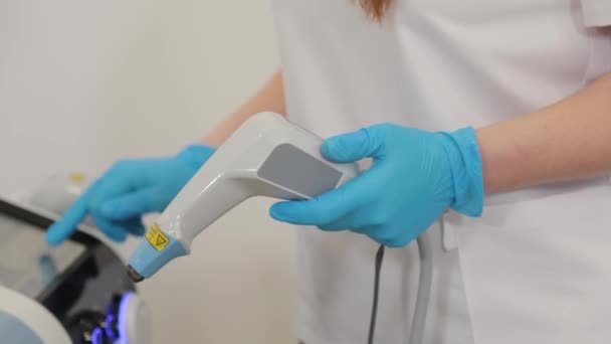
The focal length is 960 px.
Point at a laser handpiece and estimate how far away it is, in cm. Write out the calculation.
Location: (237, 181)
Edges: (129, 266), (318, 137)
Apparent span = sqrt((318 - 129)^2 + (266 - 137)^2) = 229 px
Real span: about 19.4 cm
Distance from the camera = focal length * real span / apparent span = 960 * 19.4 / 229 = 81.3 cm
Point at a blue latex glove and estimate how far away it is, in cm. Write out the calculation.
Location: (395, 184)
Edges: (272, 214), (479, 162)
Apparent span = sqrt((479 - 272)^2 + (214 - 162)^2) = 213 px
Real span: about 18.6 cm
Distance from the camera = focal length * real span / apparent span = 960 * 18.6 / 213 = 83.8 cm
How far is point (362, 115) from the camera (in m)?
0.99
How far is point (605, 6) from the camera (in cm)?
80.1
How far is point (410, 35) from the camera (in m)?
0.92
